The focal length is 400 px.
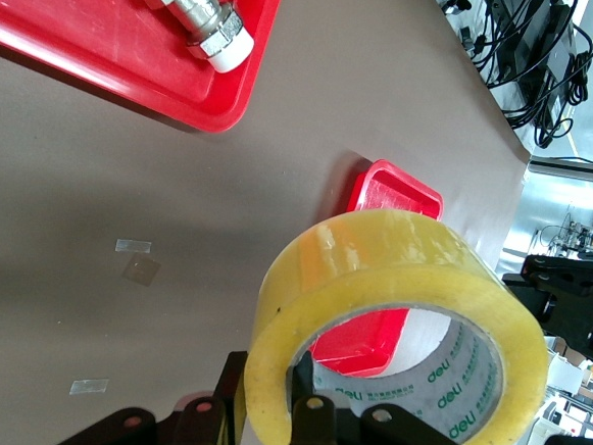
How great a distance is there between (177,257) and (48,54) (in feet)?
0.641

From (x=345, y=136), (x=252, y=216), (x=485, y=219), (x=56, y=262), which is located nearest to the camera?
(x=56, y=262)

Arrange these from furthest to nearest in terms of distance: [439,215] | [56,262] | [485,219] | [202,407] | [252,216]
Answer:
[485,219]
[439,215]
[252,216]
[56,262]
[202,407]

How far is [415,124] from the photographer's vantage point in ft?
2.047

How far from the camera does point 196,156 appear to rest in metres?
0.364

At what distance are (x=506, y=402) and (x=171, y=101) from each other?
0.293 meters

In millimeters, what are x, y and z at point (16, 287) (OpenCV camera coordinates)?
(-206, 48, 287)

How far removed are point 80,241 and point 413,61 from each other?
0.498 meters

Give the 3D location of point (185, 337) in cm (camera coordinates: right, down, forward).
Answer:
(-11.6, 12.0, 41.0)

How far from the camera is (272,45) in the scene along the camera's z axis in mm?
391

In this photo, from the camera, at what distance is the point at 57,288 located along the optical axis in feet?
1.009

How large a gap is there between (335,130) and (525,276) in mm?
264

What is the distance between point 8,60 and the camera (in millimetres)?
251

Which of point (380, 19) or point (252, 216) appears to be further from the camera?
point (380, 19)

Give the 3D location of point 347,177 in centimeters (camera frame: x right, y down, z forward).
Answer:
(6.8, -6.1, 53.4)

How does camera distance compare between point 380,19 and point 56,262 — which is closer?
point 56,262

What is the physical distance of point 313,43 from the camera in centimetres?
42.9

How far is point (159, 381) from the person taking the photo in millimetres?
401

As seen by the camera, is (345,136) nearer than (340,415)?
No

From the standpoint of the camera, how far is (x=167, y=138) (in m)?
0.340

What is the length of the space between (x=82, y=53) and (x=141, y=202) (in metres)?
0.122

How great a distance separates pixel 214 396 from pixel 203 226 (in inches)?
10.94

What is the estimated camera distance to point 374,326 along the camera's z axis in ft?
2.235
